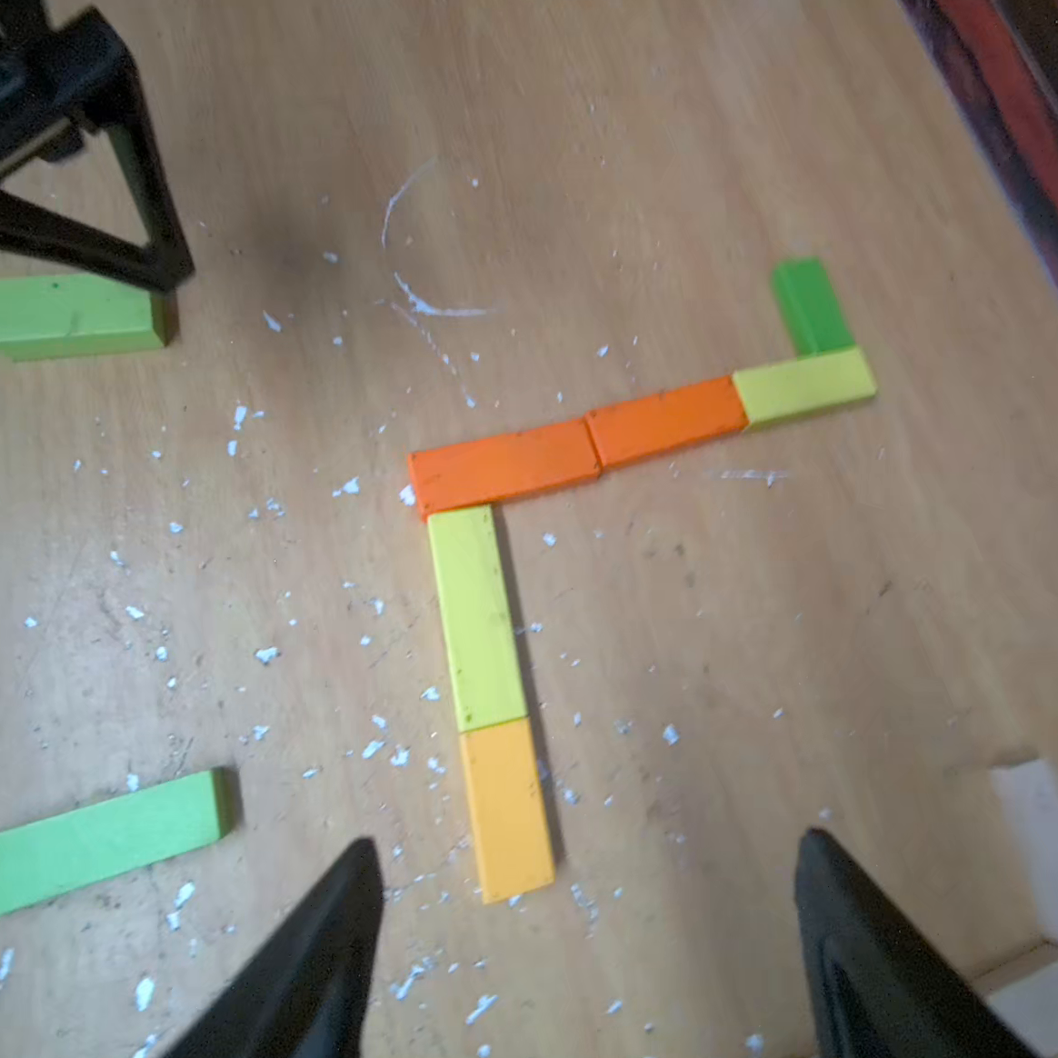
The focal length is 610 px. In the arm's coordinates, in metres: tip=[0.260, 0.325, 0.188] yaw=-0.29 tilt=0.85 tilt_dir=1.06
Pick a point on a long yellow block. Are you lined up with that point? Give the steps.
Long yellow block: pixel (477, 615)
Going straight down, the gripper lands at: (474, 803)
Offset right in the image ≈ -0.003 m
Offset up in the image ≈ 0.071 m
Image right, in the arm's axes = (cos(yaw), sin(yaw)) = (cos(-0.29), sin(-0.29)) = (0.958, -0.286)
Image up, in the arm's axes = (-sin(yaw), cos(yaw)) = (0.286, 0.958)
Move = offset right × image right + offset up × image up = -0.003 × (0.958, -0.286) + 0.071 × (0.286, 0.958) = (0.017, 0.069) m
Target = tip + move = (0.260, 0.325) + (0.017, 0.069) = (0.277, 0.394) m
Length of the move = √(0.017² + 0.069²) = 0.071 m
Lined up (within 0.02 m)? 0.071 ≥ 0.02, so no
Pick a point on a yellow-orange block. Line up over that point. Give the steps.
Yellow-orange block: pixel (509, 810)
Going straight down, the gripper lands at: (474, 803)
Offset right in the image ≈ 0.014 m
Offset up in the image ≈ -0.002 m
Image right, in the arm's axes = (cos(yaw), sin(yaw)) = (cos(-0.29), sin(-0.29)) = (0.958, -0.286)
Image up, in the arm's axes = (-sin(yaw), cos(yaw)) = (0.286, 0.958)
Move = offset right × image right + offset up × image up = 0.014 × (0.958, -0.286) + (-0.002) × (0.286, 0.958) = (0.013, -0.006) m
Target = tip + move = (0.260, 0.325) + (0.013, -0.006) = (0.273, 0.319) m
Length of the move = √(0.013² + (-0.006)²) = 0.014 m
Lined up to begin with (within 0.02 m)? 0.014 < 0.02, so yes
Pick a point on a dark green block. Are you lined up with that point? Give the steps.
Dark green block: pixel (810, 305)
Going straight down, the gripper lands at: (474, 803)
Offset right in the image ≈ 0.182 m
Offset up in the image ≈ 0.257 m
Image right, in the arm's axes = (cos(yaw), sin(yaw)) = (cos(-0.29), sin(-0.29)) = (0.958, -0.286)
Image up, in the arm's axes = (-sin(yaw), cos(yaw)) = (0.286, 0.958)
Move = offset right × image right + offset up × image up = 0.182 × (0.958, -0.286) + 0.257 × (0.286, 0.958) = (0.248, 0.194) m
Target = tip + move = (0.260, 0.325) + (0.248, 0.194) = (0.508, 0.519) m
Length of the move = √(0.248² + 0.194²) = 0.315 m
Lined up (within 0.02 m)? 0.315 ≥ 0.02, so no
